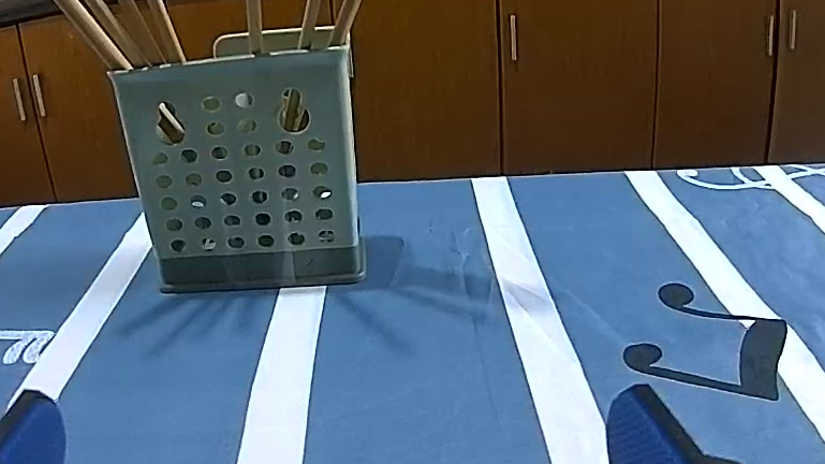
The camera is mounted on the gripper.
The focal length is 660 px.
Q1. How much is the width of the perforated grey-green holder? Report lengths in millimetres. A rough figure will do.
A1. ~126 mm

